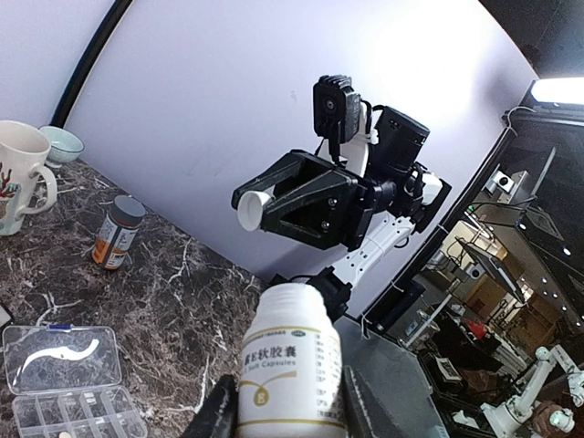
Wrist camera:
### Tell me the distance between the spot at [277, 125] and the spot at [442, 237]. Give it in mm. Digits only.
513

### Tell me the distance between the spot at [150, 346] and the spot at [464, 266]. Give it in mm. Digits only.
866

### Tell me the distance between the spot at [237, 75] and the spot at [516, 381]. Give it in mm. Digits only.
4142

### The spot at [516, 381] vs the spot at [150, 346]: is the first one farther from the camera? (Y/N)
Y

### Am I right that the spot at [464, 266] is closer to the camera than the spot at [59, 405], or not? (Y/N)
N

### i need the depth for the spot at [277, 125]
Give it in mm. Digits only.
698

